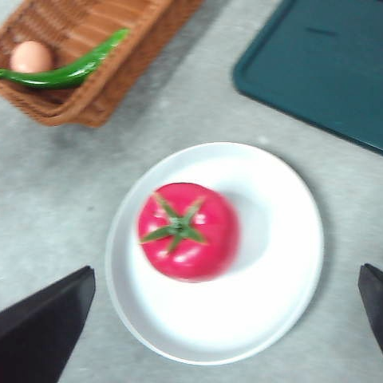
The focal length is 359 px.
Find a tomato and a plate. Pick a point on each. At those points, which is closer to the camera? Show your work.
Tomato: pixel (189, 231), depth ≈ 25.4 cm
Plate: pixel (283, 263), depth ≈ 28.8 cm
Compare the depths: 25.4 < 28.8
Closer: tomato
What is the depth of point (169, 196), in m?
0.27
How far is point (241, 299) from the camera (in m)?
0.29
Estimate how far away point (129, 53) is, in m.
0.36
